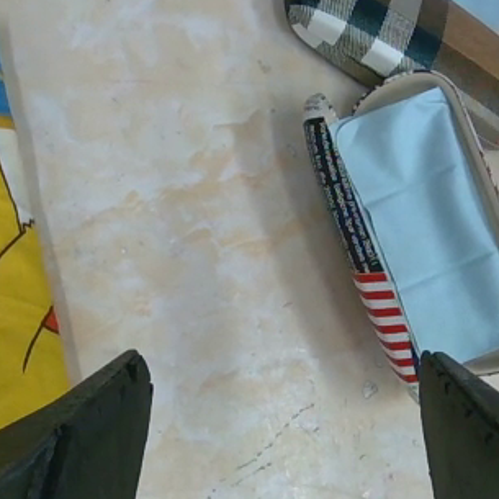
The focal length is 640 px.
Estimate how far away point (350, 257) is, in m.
0.284
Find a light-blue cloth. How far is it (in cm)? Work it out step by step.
Pixel: (413, 180)
Edges: (385, 106), (481, 355)
Size in pixels = √((481 − 385)² + (355 − 106)²) = 267 px
Actual size ≈ 13.6 cm
Depth = focal length × actual size / size in pixels = 640 × 13.6 / 267 = 32.6 cm
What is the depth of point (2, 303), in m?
0.251
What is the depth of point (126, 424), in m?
0.128
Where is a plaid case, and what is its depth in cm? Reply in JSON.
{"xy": [362, 8], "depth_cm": 31.6}
